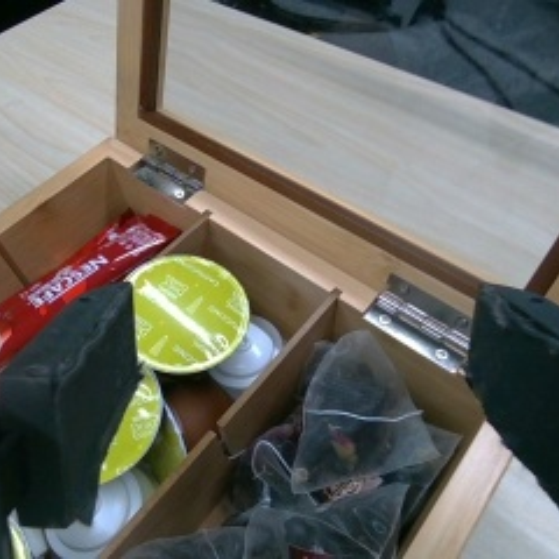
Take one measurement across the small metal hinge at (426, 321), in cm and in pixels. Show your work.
True size: about 1.9 cm
Opposite edges: (412, 345), (439, 302)
Size in the image = sqrt((439 - 412)^2 + (345 - 302)^2) = 51 px
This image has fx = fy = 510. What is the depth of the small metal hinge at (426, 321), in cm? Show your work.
Depth = focal length * true size / size in the image = 510 * 1.9 / 51 = 19.0 cm
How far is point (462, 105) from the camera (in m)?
0.17
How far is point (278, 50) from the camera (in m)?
0.21
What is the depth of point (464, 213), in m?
0.18
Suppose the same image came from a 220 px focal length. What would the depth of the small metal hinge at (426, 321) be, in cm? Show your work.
Depth = focal length * true size / size in the image = 220 * 1.9 / 51 = 8.2 cm
